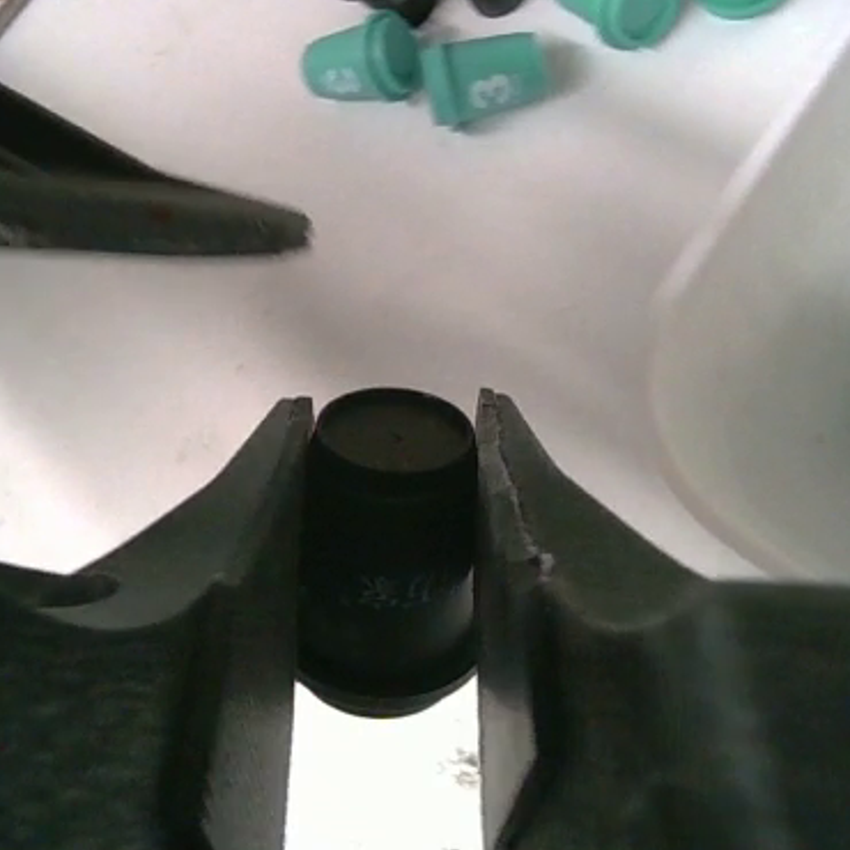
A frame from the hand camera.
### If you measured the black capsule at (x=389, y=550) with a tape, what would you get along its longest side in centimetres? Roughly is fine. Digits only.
5

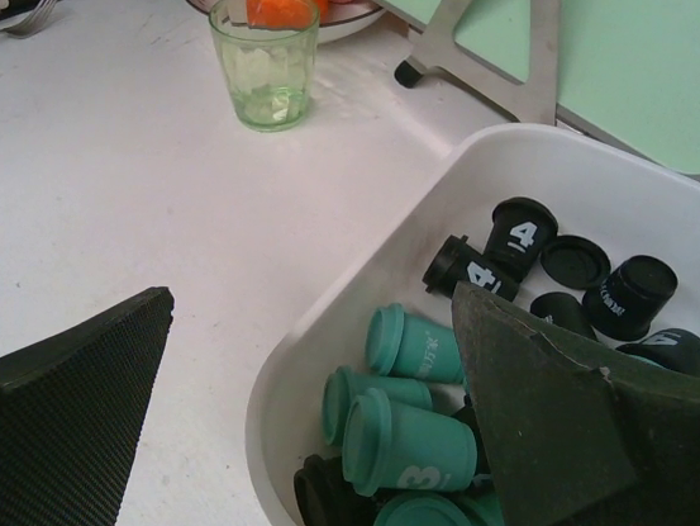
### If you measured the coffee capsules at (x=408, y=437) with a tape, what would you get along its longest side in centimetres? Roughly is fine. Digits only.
5

